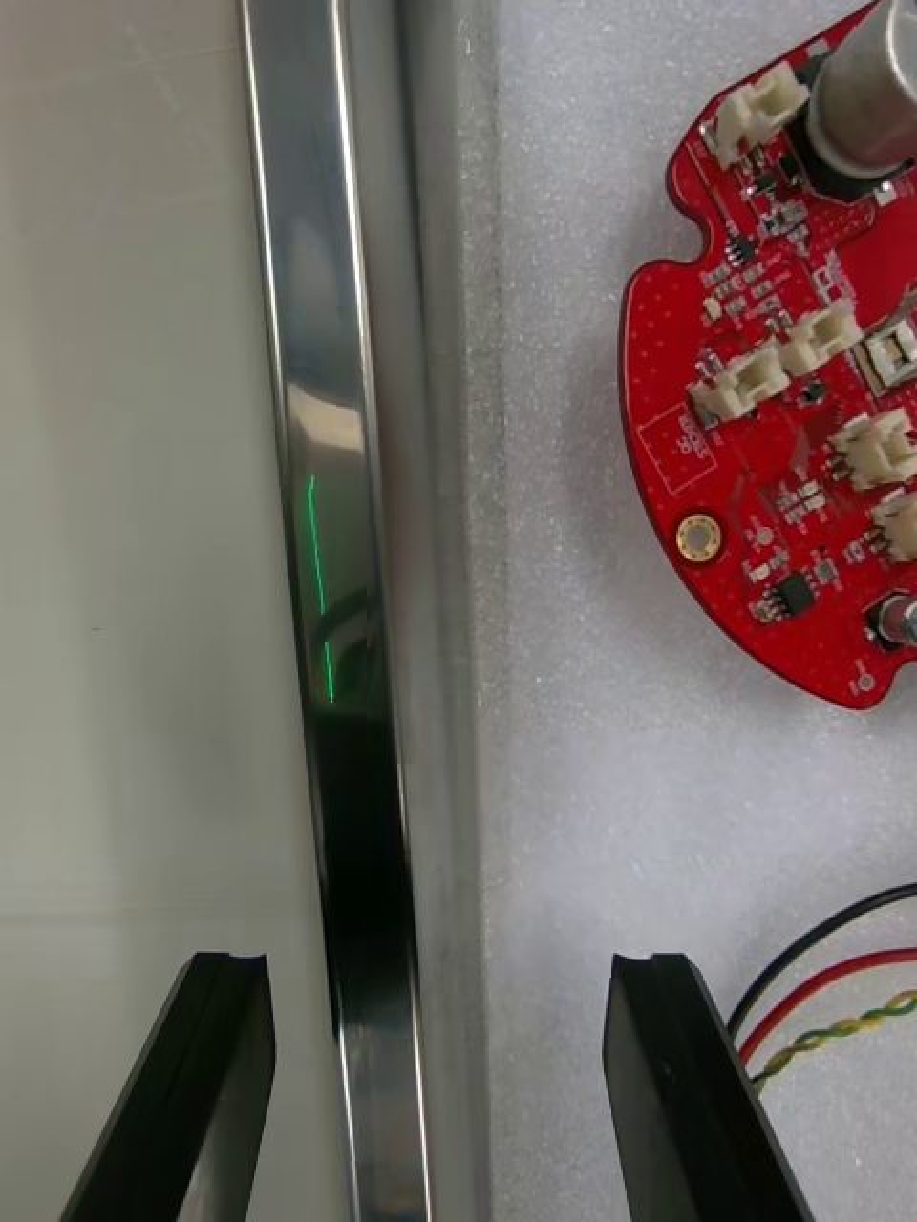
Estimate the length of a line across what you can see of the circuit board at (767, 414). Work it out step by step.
Actual size ~ 7.2 cm
Opposite edges: (767, 65), (767, 669)
Size in pixels = 669 - 65 = 604 px
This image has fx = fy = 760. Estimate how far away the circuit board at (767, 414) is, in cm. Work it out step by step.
Distance from the camera = focal length * actual size / size in pixels = 760 * 7.2 / 604 = 9.1 cm
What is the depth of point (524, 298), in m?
0.10
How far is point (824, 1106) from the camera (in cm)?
12.6
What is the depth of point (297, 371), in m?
0.09
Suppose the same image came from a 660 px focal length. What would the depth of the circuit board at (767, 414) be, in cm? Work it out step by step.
Distance from the camera = focal length * actual size / size in pixels = 660 * 7.2 / 604 = 7.9 cm
